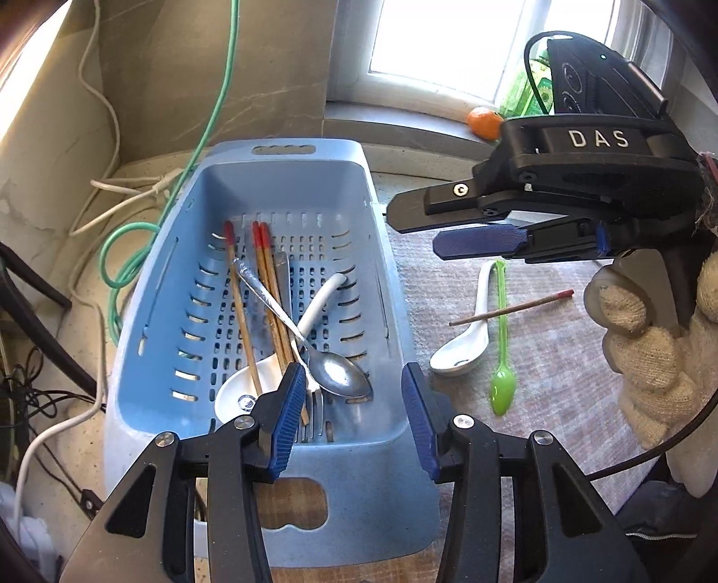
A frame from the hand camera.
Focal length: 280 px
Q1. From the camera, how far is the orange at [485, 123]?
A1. 15 inches.

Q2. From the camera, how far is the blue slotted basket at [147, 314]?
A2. 6 inches.

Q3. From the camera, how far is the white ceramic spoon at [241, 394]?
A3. 7 inches.

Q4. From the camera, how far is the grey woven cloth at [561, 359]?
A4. 9 inches.

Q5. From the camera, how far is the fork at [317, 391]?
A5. 8 inches.

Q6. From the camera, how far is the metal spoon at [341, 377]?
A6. 7 inches.

